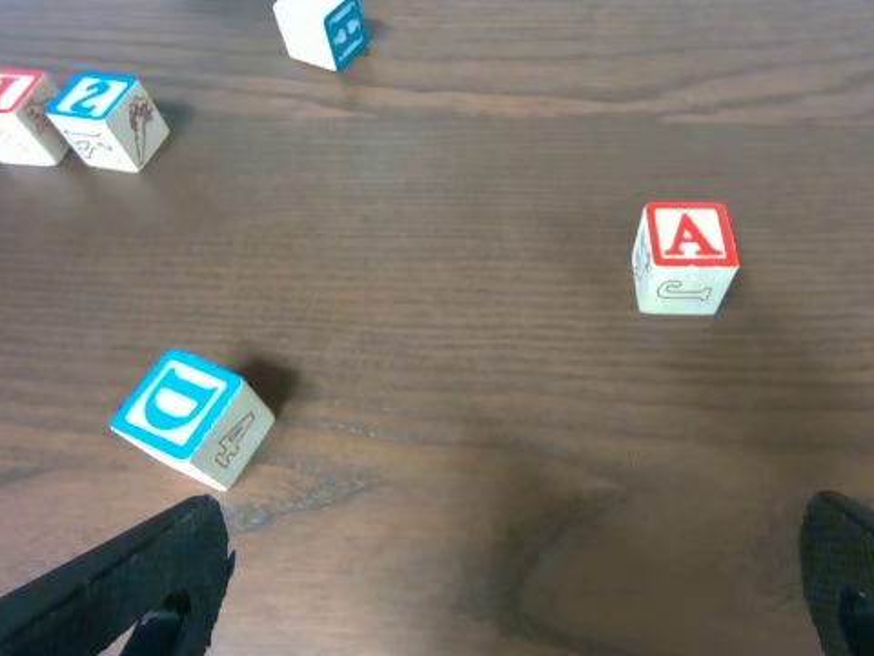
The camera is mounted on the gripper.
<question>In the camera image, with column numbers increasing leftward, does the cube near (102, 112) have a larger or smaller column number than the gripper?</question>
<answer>larger</answer>
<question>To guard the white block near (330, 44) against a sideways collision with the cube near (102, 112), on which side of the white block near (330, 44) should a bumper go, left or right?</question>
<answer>left</answer>
